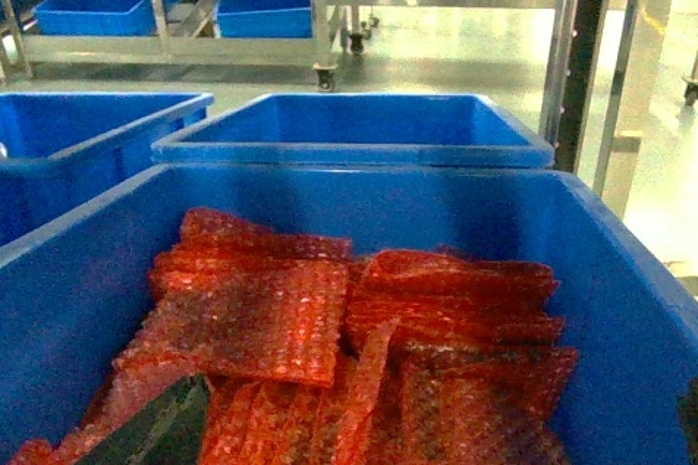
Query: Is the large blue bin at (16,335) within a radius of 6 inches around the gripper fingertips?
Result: no
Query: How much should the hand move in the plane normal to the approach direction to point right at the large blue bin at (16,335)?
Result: 8.0 inches left; 4.6 inches down
